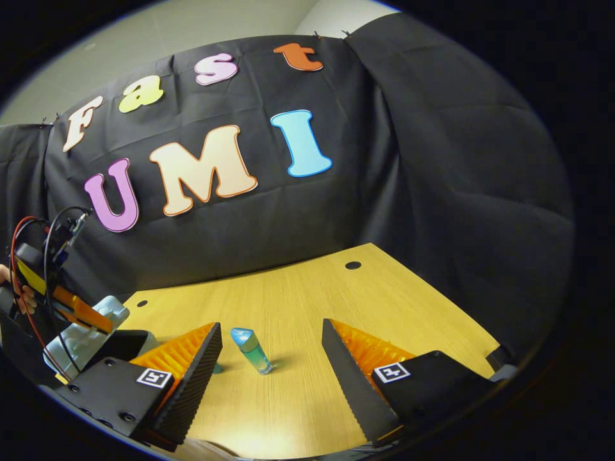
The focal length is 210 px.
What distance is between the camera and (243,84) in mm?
599

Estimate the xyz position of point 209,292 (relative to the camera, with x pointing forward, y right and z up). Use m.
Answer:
(0.659, -0.351, -0.257)

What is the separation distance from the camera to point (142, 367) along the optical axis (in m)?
0.051

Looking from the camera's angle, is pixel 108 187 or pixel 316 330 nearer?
pixel 316 330

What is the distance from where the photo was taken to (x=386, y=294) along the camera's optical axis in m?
0.503

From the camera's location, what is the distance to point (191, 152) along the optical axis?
1.997 ft

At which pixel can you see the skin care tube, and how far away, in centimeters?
(252, 350), 24.8 centimeters

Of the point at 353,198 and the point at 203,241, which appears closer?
the point at 203,241

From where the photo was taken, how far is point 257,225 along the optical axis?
2.357 ft

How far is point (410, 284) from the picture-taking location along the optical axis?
51.4cm

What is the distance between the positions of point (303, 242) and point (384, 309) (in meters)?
0.424

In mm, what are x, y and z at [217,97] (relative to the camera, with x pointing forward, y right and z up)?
(589, -315, 605)

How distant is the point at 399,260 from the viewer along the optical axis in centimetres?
91.3

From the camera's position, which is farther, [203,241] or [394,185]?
[394,185]

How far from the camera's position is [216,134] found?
0.620m

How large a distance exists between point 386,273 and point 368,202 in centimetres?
34.2

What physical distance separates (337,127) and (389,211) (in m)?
0.439

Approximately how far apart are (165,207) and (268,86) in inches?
26.64
